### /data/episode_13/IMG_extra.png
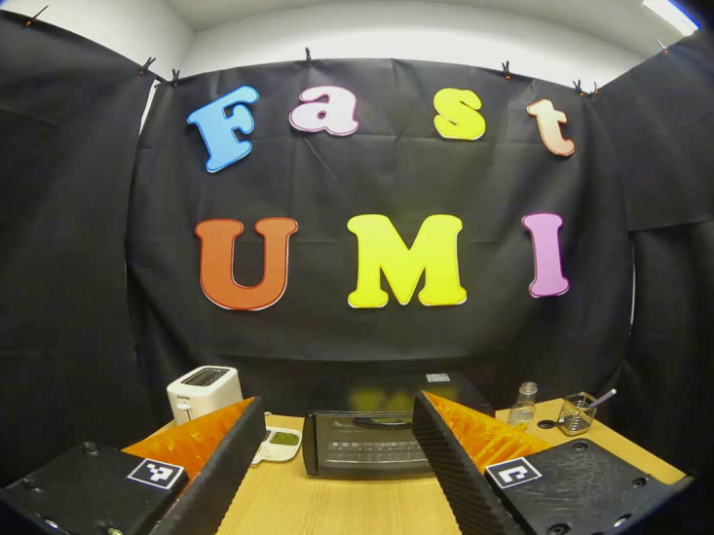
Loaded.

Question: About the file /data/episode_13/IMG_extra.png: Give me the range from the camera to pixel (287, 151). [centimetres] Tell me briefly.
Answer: Depth: 85.7 centimetres.

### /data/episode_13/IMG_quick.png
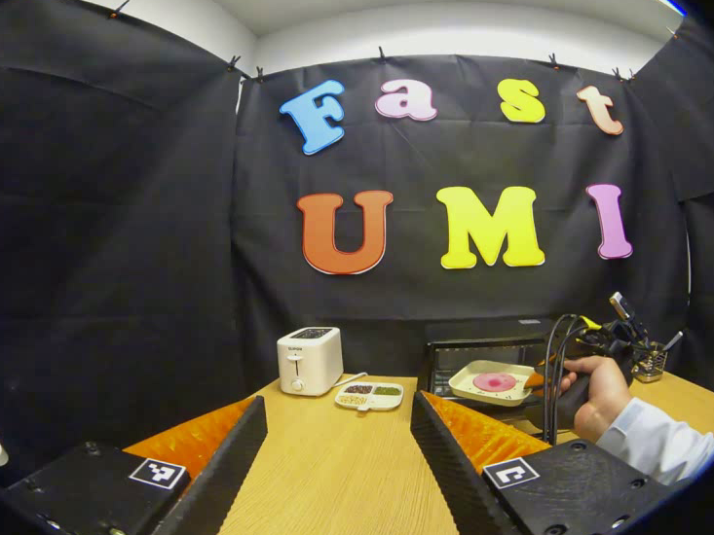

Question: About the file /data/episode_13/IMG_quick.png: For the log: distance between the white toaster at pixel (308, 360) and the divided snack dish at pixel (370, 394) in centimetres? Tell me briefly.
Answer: Best guess: 16.4 centimetres.

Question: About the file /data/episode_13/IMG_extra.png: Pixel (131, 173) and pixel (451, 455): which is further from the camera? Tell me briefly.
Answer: It would be pixel (131, 173).

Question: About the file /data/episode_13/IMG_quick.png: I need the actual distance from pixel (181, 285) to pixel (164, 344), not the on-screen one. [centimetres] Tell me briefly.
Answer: approx 19.7 centimetres

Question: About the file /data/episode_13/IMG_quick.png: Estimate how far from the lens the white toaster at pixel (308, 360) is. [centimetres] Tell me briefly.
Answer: The depth is 65.1 centimetres.

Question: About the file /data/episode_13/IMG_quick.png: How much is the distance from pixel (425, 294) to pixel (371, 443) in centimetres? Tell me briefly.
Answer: Looks like 54.1 centimetres.

